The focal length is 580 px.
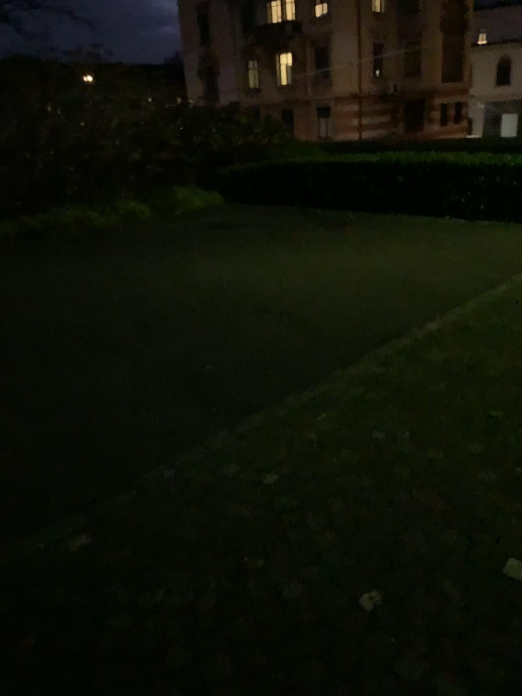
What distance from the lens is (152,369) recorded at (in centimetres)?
363

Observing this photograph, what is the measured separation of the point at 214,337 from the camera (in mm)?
4102

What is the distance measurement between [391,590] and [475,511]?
21.1 inches

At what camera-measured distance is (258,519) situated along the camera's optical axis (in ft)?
7.21

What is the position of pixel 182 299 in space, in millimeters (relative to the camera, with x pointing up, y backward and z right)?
(352, -4977, -663)

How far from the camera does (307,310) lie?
4539 mm

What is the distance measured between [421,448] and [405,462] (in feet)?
0.45

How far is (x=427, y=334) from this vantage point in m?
3.91

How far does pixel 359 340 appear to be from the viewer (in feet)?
12.8

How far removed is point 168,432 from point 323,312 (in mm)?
1957

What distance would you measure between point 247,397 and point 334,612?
1.55 m

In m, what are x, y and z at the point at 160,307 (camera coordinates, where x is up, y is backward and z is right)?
(0.27, -4.81, -0.82)

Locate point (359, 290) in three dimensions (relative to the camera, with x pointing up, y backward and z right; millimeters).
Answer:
(418, -4926, 837)

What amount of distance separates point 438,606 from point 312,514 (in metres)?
0.58

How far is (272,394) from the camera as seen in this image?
320cm

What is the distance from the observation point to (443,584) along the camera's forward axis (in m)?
1.84

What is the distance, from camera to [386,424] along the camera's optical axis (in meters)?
2.81
